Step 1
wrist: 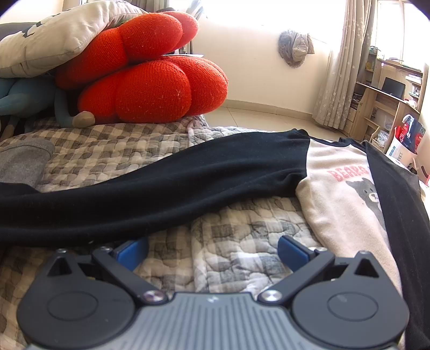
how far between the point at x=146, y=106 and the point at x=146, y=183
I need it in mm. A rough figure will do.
197
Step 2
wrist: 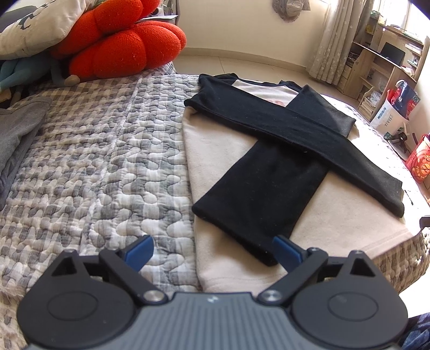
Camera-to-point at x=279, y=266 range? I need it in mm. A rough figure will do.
156
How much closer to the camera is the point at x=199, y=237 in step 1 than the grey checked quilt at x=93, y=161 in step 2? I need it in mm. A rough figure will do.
83
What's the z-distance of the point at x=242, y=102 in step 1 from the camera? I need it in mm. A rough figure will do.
2075
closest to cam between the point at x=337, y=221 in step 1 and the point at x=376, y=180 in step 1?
point at x=337, y=221 in step 1
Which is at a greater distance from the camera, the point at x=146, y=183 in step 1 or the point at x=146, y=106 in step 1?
point at x=146, y=106 in step 1
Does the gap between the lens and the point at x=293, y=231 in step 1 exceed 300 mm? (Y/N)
N
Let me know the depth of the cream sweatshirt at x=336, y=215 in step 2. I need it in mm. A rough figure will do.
200
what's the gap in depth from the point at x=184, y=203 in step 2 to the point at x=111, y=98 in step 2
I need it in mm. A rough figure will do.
145
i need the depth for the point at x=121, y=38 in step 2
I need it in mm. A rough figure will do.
340
